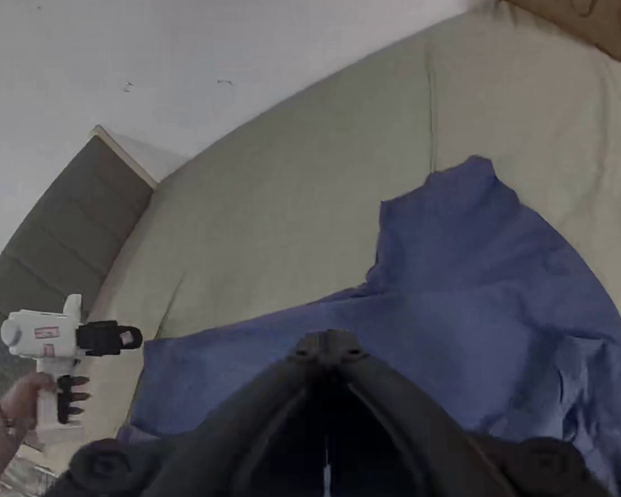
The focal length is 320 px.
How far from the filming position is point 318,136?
66.4 centimetres

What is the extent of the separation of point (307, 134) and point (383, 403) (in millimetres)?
699

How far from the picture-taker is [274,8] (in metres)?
0.753

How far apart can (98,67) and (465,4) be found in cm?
130.9

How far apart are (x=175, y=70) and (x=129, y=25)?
24.1 centimetres

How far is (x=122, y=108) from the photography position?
1.035m

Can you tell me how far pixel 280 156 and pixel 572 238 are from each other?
1.987 feet

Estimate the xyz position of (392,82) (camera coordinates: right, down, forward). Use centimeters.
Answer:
(18.5, -37.0, 63.1)

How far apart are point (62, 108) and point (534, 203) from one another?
1627 millimetres

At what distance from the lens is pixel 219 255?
1.946 ft

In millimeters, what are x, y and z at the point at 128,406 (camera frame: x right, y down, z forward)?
(-326, 296, 479)

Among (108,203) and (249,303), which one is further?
(108,203)

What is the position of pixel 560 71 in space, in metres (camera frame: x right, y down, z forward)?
(0.418, -0.279, 0.359)

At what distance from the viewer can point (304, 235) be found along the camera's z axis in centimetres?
48.5

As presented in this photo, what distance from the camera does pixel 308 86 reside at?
3.044 ft

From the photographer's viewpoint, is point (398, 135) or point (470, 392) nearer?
point (470, 392)

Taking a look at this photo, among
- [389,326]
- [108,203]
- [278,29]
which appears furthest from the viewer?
[108,203]

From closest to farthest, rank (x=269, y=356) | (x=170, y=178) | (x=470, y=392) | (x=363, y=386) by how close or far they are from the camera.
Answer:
(x=363, y=386), (x=470, y=392), (x=269, y=356), (x=170, y=178)

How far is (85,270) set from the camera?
0.921m

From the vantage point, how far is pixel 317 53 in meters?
0.861

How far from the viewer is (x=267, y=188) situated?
0.648m

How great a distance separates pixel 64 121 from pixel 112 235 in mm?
632

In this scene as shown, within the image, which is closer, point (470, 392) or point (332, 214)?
point (470, 392)
